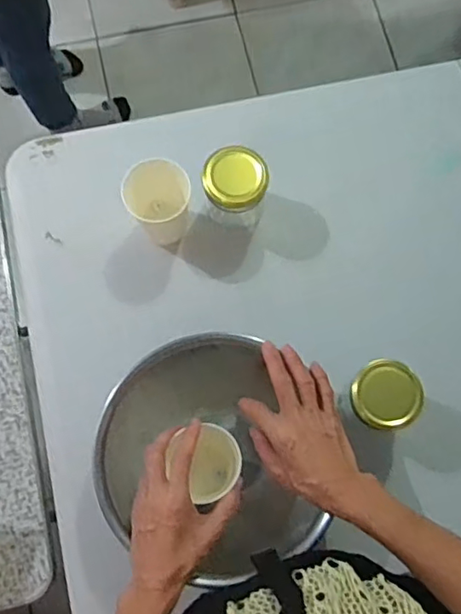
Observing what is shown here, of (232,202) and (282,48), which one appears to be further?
(282,48)

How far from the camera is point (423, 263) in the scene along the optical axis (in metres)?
0.72

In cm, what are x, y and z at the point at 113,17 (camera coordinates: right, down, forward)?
(-31.2, -77.5, 159.1)

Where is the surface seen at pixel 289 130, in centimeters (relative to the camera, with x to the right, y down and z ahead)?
(7.7, -23.0, 76.2)

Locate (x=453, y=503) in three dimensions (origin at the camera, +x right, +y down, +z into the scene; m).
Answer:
(0.242, 0.214, 0.603)

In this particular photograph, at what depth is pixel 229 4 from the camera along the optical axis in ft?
5.14

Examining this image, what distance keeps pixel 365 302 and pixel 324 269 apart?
0.07 metres

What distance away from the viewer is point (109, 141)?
72.5cm

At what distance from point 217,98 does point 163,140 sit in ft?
2.88

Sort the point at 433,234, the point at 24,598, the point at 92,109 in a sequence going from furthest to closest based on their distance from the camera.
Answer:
the point at 92,109 > the point at 433,234 > the point at 24,598

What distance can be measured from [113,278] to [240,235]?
0.16 metres

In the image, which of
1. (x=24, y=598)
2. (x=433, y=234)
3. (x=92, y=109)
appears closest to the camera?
(x=24, y=598)

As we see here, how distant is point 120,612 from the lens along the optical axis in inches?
18.14

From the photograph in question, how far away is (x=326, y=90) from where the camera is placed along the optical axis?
76.5 centimetres

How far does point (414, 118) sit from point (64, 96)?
2.905 ft

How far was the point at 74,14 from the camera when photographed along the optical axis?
159.1cm

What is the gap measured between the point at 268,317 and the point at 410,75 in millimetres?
377

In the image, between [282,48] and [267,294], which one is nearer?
[267,294]

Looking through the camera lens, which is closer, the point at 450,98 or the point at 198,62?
the point at 450,98

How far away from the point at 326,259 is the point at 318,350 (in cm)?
11.7

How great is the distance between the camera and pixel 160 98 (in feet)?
5.12

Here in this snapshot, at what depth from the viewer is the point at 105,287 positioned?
0.66 metres

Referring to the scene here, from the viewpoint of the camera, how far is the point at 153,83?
1.57 meters
